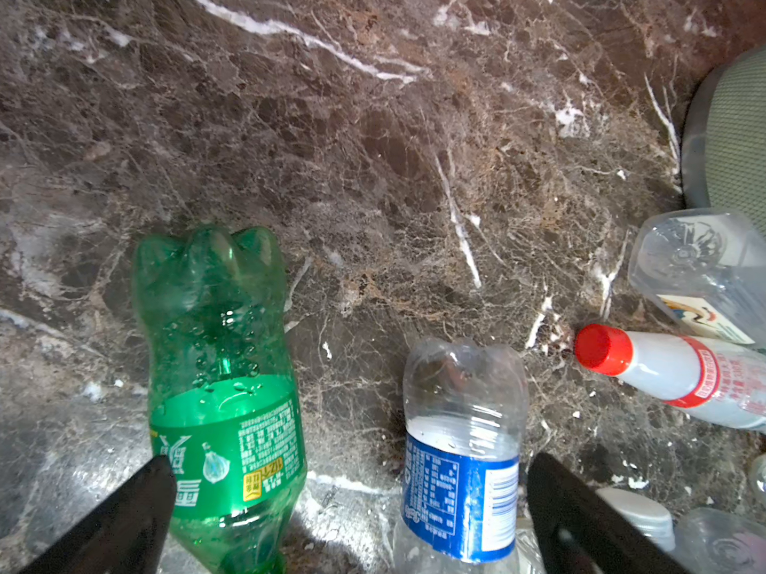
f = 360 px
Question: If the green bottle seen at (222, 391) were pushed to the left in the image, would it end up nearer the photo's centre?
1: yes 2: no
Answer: 2

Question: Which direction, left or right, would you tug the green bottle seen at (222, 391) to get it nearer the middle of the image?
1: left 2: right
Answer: 2

